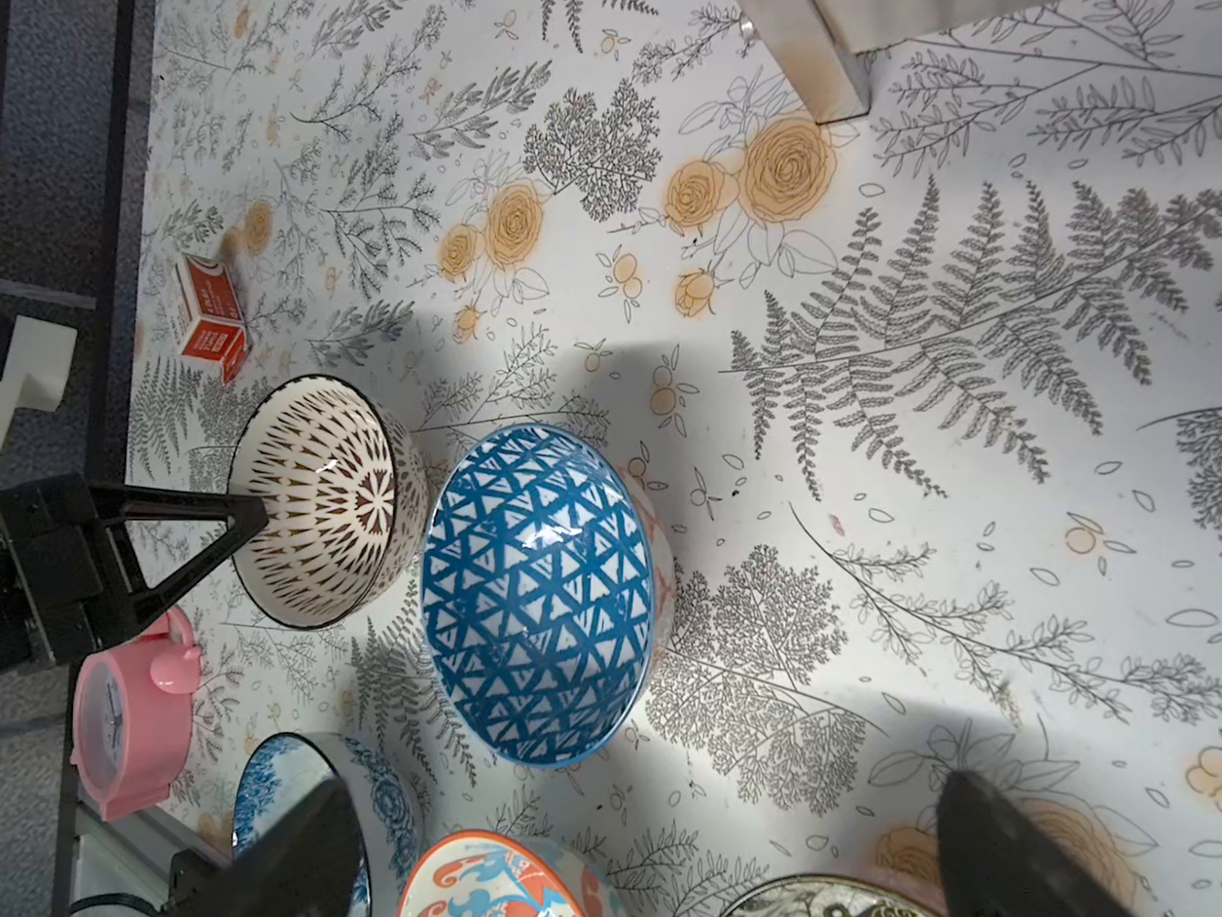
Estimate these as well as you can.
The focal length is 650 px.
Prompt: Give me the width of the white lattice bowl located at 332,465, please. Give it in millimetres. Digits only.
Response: 111

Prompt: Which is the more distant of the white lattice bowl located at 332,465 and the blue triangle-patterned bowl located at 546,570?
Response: white lattice bowl

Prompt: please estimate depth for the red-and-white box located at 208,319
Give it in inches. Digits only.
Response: 18.1

